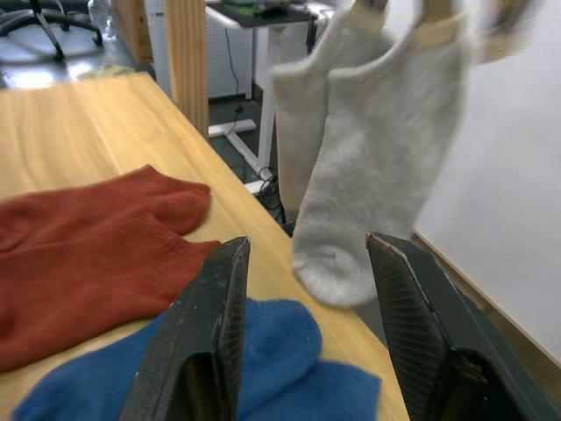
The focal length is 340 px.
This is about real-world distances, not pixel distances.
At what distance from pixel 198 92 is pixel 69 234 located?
260 mm

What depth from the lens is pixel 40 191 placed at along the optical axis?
286 millimetres

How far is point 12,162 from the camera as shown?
32.2 cm

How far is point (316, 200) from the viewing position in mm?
231

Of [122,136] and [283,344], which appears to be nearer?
[283,344]

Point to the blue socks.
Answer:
(245, 367)

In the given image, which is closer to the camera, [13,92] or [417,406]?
[417,406]

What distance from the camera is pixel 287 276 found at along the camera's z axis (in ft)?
0.85

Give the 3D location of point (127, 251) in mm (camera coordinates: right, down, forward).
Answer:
(-114, 31, 255)

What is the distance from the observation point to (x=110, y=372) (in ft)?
0.62

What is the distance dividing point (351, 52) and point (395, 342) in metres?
0.17

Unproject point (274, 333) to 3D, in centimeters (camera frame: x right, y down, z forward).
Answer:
(-0.4, 7.6, 20.9)

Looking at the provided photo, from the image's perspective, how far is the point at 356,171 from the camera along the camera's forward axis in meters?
0.21

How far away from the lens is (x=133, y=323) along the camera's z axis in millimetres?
223

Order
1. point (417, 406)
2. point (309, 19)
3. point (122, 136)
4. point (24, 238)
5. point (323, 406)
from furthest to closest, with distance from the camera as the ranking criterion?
1. point (309, 19)
2. point (122, 136)
3. point (24, 238)
4. point (323, 406)
5. point (417, 406)

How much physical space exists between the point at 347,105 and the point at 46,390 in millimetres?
225

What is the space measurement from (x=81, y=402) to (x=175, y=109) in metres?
0.34

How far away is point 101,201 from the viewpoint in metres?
0.29
